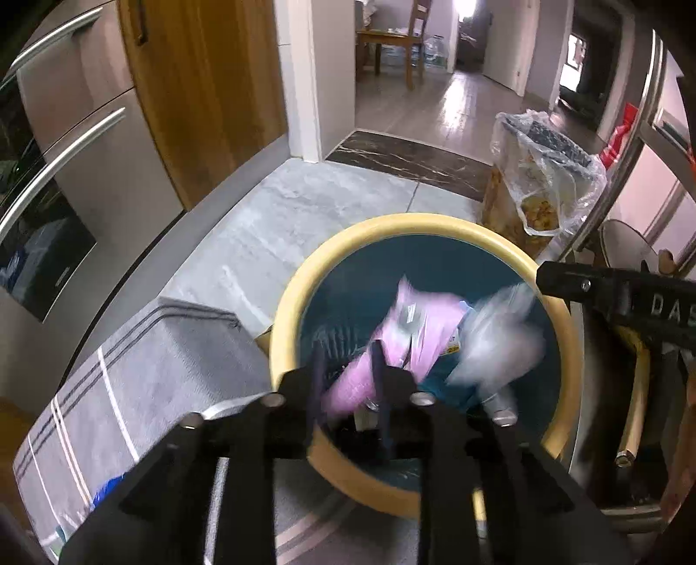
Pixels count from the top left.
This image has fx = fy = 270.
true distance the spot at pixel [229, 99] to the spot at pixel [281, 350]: 61 centimetres.
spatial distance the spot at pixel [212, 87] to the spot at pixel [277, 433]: 64 centimetres.
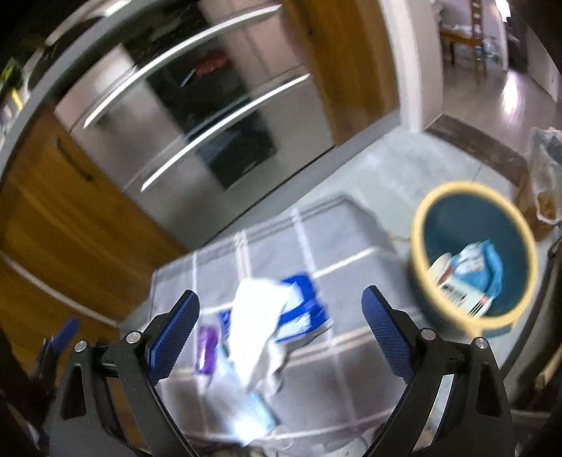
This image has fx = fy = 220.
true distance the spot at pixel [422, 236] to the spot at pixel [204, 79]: 52 centimetres.
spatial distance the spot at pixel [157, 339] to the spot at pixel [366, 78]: 84 centimetres.
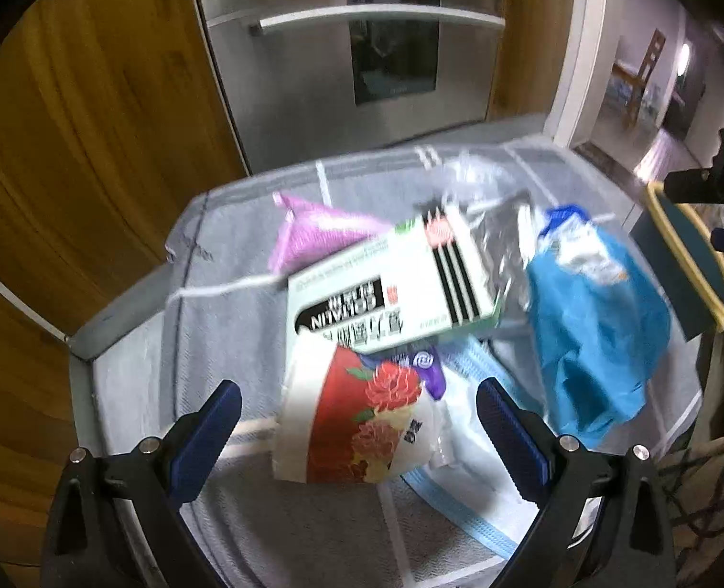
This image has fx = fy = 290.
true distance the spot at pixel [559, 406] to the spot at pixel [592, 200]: 30 centimetres.
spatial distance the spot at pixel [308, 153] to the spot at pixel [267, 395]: 41 centimetres.
